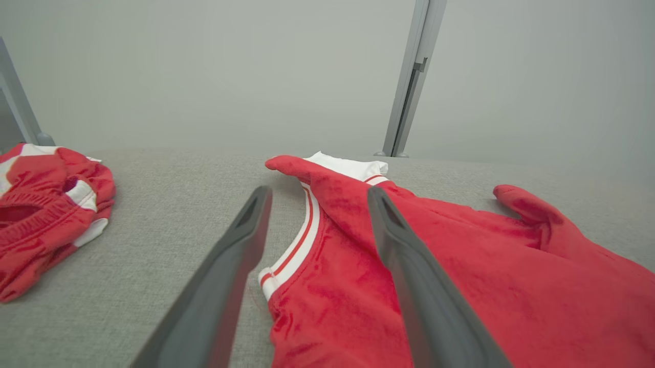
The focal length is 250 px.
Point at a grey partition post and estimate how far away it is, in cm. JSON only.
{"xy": [423, 35], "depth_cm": 58.1}
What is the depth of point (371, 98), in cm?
65.1
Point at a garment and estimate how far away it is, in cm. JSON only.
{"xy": [560, 297], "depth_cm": 17.0}
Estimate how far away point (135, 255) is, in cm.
20.5
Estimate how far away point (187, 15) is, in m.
0.537
